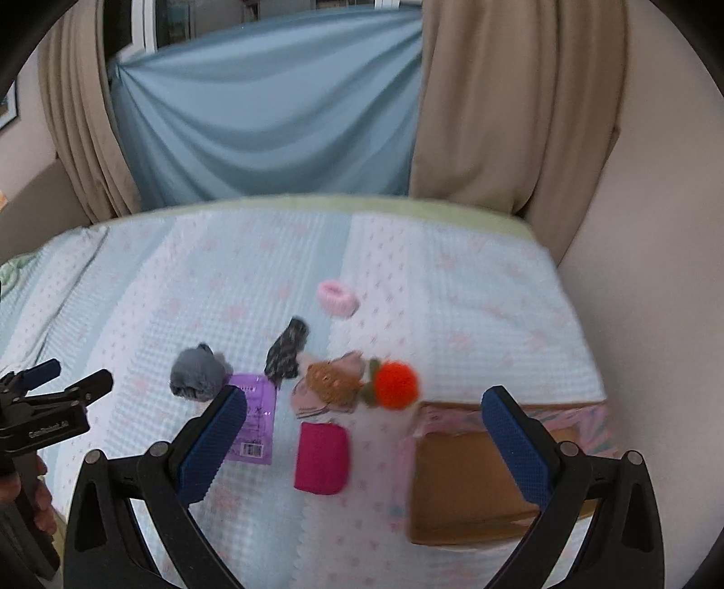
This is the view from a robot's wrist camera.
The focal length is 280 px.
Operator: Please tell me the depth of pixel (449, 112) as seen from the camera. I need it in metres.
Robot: 0.587 metres.
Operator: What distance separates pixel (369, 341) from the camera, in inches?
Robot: 19.4 inches.
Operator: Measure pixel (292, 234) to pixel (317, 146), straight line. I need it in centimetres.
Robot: 43.0 centimetres.
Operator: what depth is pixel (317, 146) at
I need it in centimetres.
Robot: 86.7 centimetres.
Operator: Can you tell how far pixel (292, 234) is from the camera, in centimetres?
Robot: 67.6 centimetres.
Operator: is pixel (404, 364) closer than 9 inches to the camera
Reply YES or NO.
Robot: NO.
